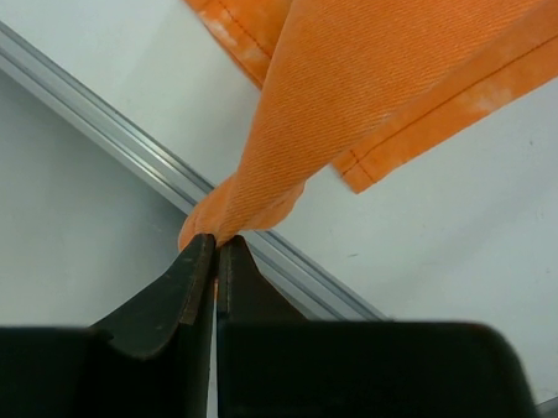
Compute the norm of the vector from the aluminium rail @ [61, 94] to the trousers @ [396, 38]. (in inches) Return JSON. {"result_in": 8.9}
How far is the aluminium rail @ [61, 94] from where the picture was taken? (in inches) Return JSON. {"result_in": 11.8}
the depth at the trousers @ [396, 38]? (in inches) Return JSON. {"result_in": 6.7}
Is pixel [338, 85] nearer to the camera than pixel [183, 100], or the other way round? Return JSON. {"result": "pixel [338, 85]"}
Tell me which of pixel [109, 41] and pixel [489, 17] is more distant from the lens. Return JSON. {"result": "pixel [109, 41]"}
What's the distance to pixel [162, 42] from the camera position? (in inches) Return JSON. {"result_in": 10.1}
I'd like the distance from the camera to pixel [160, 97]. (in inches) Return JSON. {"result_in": 10.9}
